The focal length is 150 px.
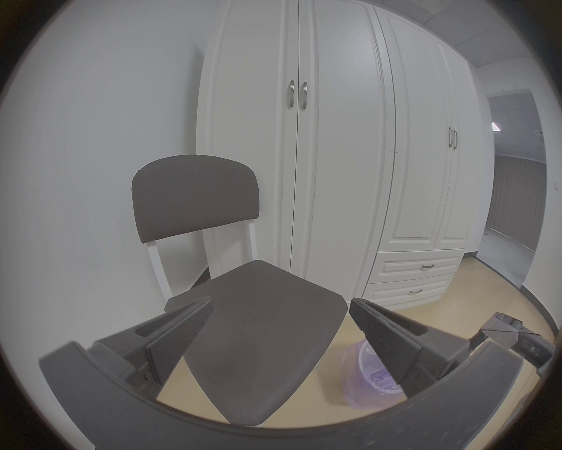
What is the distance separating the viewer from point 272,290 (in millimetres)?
411

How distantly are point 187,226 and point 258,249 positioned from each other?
1.112 feet

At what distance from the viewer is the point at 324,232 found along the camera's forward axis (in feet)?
1.993

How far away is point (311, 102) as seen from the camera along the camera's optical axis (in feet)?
1.477

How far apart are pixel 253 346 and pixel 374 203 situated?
628 mm

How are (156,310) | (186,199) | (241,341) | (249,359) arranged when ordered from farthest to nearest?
(156,310)
(186,199)
(241,341)
(249,359)

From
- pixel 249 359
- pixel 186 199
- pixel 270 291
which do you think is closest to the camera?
pixel 249 359

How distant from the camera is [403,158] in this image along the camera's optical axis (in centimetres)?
48.7

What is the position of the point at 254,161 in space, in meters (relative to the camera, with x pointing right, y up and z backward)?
(-0.093, 0.239, -0.531)

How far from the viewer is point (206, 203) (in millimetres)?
391

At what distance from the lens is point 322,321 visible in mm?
308

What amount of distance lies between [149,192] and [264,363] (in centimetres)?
42.9

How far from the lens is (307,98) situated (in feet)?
1.463

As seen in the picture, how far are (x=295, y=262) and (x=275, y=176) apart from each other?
1.214ft

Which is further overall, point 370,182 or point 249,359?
point 370,182

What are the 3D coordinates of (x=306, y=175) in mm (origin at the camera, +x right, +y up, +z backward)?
(98, 185, -540)

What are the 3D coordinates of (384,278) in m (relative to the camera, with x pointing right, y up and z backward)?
(0.543, -0.275, -0.670)

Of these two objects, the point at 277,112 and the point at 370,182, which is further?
the point at 370,182

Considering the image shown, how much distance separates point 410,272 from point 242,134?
1.050 metres

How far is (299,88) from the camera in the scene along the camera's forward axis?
1.424ft

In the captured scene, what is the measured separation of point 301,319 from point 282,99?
2.262 feet

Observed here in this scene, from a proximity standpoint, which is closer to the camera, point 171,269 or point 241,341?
point 241,341

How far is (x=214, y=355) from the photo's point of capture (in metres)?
0.219
